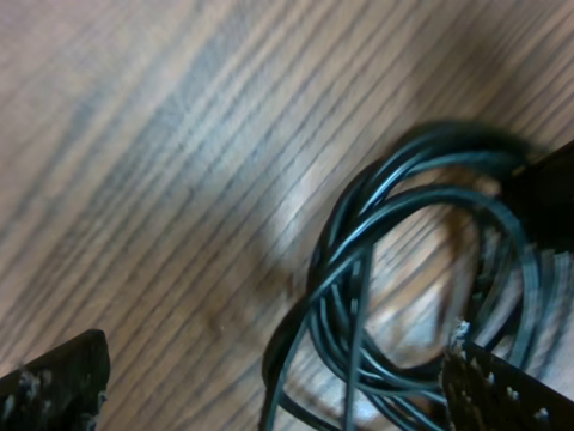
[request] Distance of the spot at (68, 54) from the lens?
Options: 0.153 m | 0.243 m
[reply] 0.153 m
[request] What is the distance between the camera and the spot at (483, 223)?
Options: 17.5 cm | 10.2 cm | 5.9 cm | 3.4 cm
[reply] 17.5 cm
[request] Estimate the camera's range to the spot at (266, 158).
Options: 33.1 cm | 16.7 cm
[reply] 16.7 cm
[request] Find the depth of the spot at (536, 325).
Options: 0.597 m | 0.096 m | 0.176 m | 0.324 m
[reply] 0.176 m
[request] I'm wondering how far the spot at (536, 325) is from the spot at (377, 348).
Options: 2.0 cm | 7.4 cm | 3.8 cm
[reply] 7.4 cm
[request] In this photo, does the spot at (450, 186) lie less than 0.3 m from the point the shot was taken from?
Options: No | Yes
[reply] Yes
